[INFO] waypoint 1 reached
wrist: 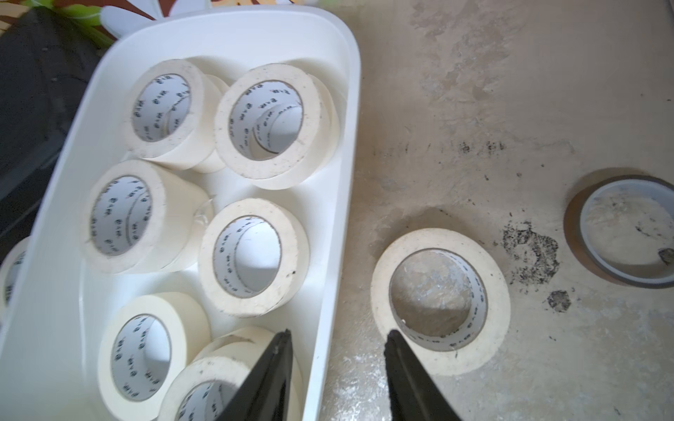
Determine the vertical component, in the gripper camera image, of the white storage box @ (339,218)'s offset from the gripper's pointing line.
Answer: Up by 0.2 cm
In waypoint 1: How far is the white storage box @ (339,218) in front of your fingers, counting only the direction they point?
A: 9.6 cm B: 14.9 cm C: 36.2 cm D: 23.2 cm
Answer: A
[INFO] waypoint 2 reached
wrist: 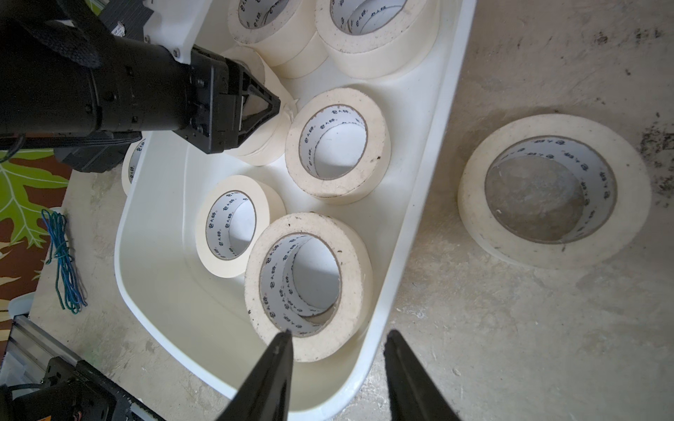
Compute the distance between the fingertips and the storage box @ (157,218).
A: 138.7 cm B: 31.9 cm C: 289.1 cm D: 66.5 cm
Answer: B
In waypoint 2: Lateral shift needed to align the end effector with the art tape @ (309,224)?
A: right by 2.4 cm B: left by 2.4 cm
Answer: B
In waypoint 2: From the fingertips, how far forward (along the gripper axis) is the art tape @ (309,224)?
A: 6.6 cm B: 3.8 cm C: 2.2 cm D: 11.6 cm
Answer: D
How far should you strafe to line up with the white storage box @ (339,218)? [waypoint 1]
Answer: Right by 0.2 cm
